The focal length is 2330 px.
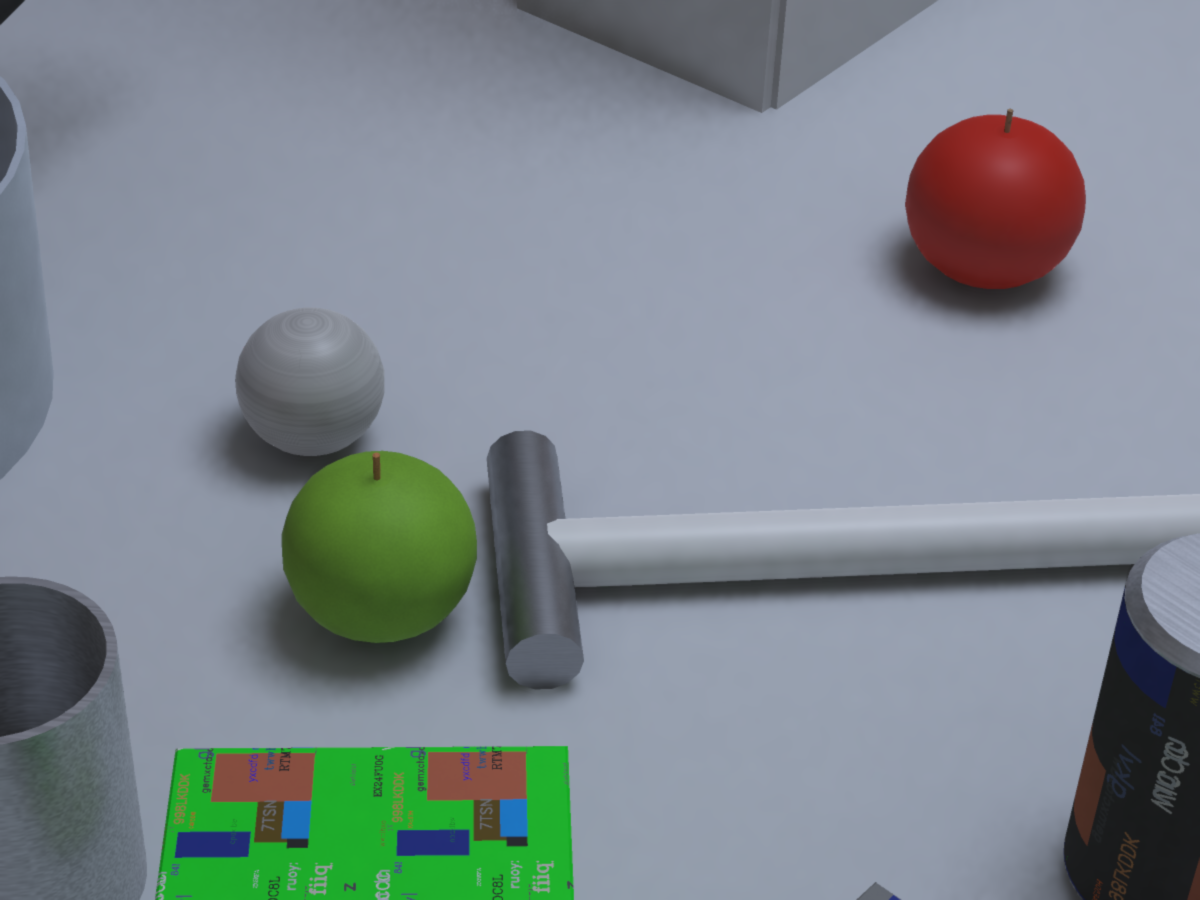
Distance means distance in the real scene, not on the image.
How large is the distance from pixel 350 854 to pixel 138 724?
0.268 m

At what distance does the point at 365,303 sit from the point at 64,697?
29.6 centimetres

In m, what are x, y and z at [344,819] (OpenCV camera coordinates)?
(-0.060, 0.087, 0.549)

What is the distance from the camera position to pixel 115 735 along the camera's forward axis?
2.243ft

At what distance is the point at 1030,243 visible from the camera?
96.3cm

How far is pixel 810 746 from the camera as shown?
0.792 m

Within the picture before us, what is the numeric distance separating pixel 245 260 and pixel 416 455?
0.152 metres

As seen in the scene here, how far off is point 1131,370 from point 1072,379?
27 mm

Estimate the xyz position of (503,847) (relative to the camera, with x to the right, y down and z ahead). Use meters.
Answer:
(-0.022, 0.093, 0.544)

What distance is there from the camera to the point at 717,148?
3.558 feet

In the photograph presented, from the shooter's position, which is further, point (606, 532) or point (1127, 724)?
point (606, 532)

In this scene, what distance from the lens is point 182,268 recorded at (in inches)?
39.22

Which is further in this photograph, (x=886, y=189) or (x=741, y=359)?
(x=886, y=189)

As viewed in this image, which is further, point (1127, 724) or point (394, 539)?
point (394, 539)

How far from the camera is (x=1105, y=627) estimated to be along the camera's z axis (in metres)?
0.842

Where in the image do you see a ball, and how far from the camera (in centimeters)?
[310, 381], 86.4 centimeters

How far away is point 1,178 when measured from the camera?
3.022ft

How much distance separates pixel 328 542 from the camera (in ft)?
2.578
